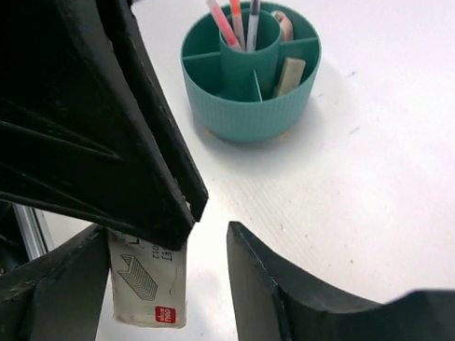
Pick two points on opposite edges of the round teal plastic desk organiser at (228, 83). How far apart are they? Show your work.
Physical size ≈ 14.4 cm
Edge pixels: (185, 86), (319, 60)
Size in the image = √((319 − 185)² + (86 − 60)²) = 136 px
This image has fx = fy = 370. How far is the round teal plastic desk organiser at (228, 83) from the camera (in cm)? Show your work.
Depth = focal length × physical size / size in the image = 370 × 14.4 / 136 = 39.2 cm
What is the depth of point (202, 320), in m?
0.366
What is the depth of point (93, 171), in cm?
11.6
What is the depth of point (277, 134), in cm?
42.6
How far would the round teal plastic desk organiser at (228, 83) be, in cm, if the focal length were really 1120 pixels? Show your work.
Depth = focal length × physical size / size in the image = 1120 × 14.4 / 136 = 118.6 cm
